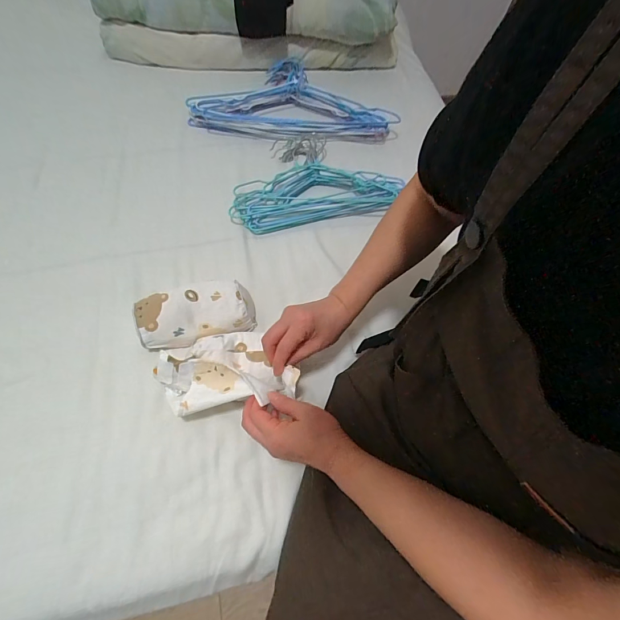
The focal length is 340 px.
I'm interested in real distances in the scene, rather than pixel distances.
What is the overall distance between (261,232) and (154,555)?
18.62 inches

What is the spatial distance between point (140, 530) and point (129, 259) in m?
0.370

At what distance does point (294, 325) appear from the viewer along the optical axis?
39.1 cm

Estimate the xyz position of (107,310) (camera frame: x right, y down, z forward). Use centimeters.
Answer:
(-30.2, 0.1, 50.3)

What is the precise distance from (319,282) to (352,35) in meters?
0.606

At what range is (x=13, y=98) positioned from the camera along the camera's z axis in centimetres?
66.5

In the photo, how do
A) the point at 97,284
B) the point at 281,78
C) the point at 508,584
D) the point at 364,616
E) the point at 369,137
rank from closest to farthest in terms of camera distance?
the point at 508,584, the point at 364,616, the point at 97,284, the point at 369,137, the point at 281,78

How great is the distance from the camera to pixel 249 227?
1.944 feet

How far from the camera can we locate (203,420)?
17.50 inches

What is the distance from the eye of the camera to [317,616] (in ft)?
1.084

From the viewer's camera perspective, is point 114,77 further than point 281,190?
Yes

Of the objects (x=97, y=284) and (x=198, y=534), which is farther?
(x=97, y=284)

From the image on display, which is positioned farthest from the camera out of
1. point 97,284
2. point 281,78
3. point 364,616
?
point 281,78

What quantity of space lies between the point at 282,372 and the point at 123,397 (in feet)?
0.726

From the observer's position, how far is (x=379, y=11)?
739mm

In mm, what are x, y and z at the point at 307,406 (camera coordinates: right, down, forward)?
(-3, 104, 365)

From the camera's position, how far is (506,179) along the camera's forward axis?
18.1cm

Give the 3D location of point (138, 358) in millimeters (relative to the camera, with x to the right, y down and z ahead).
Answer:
(-243, 69, 479)

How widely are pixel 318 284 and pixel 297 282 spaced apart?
0.036 meters

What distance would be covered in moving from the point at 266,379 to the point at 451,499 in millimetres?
247

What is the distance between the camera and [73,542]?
14.50 inches

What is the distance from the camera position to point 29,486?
15.33 inches
